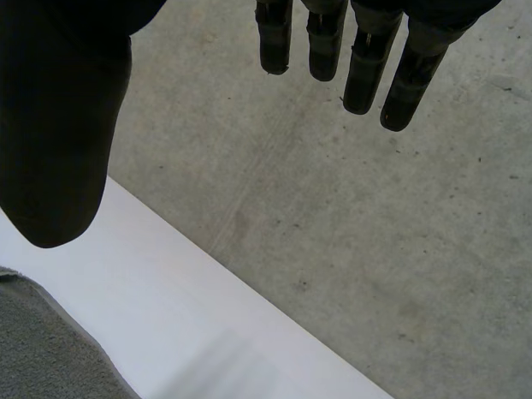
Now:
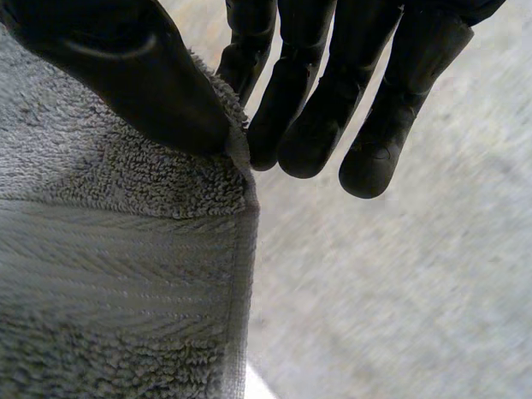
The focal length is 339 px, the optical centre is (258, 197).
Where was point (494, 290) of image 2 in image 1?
[518, 206]
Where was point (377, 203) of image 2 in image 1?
[389, 149]
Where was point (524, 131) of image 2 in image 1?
[520, 47]
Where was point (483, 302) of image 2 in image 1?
[509, 220]
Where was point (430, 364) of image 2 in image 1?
[470, 287]
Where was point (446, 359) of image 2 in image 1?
[483, 279]
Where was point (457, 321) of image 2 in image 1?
[487, 243]
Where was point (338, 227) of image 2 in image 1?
[357, 180]
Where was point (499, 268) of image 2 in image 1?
[519, 184]
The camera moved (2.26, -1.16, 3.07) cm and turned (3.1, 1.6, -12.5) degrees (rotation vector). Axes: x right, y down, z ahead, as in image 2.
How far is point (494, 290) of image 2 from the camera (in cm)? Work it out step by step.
In image 1: (518, 206)
Lens distortion: small
Without the rotation = (518, 206) rotated by (-3.1, -1.6, 12.5) degrees = (495, 278)
Parallax in y = 278 - 290 = -12 px
Pixels from centre = 278 - 197 = 81 px
Depth = (focal length · move down - pixels from centre · move ahead) / parallax = (339 · (-1.16) - 81 · 3.07) / (-12) = (-393.24 - 248.67) / (-12) = -641.91 / (-12) = 53.5 cm
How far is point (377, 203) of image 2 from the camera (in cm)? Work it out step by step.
In image 1: (389, 149)
Lens distortion: small
Without the rotation = (389, 149) rotated by (-3.1, -1.6, 12.5) degrees = (383, 196)
Parallax in y = 196 - 203 = -7 px, too small to triangulate
Estimated depth ≈ 59.7 cm
